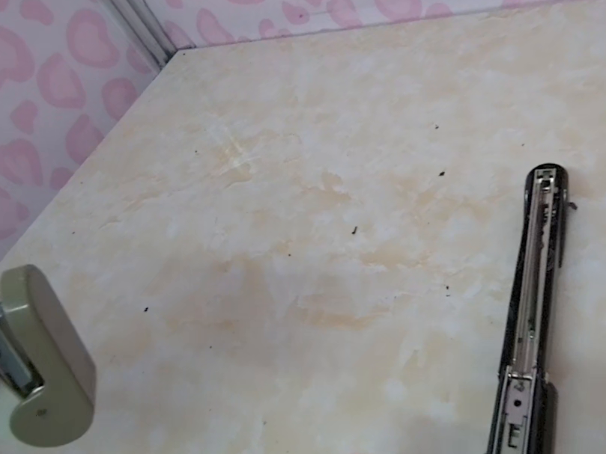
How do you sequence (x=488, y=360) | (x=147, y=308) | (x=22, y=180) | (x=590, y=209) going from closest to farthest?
(x=488, y=360)
(x=590, y=209)
(x=147, y=308)
(x=22, y=180)

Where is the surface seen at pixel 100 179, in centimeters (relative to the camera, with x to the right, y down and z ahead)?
(-22.1, -4.7, 65.2)

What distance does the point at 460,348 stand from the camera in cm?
29.3

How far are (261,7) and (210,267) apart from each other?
391 mm

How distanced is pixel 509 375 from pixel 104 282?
0.396 metres

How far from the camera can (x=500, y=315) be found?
0.292 metres

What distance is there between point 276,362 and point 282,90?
331 millimetres

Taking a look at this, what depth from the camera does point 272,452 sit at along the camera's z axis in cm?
31.6

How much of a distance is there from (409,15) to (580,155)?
0.329 metres

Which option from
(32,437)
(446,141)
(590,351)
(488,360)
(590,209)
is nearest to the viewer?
(32,437)

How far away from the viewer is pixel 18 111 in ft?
2.419

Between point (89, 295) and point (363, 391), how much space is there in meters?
0.309

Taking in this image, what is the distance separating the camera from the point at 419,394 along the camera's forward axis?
288 millimetres

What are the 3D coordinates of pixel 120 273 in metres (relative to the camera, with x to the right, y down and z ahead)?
(-0.159, 0.043, 0.514)

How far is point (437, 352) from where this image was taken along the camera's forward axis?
11.78 inches

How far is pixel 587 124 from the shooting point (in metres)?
0.349

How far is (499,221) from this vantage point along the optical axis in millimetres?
336

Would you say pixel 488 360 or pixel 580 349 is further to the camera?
pixel 488 360

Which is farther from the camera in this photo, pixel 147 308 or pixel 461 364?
pixel 147 308

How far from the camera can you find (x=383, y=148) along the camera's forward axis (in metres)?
0.447

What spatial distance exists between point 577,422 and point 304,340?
188 millimetres

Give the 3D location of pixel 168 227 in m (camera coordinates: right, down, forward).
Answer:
(-0.121, 0.003, 0.525)

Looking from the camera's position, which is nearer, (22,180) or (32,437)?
(32,437)
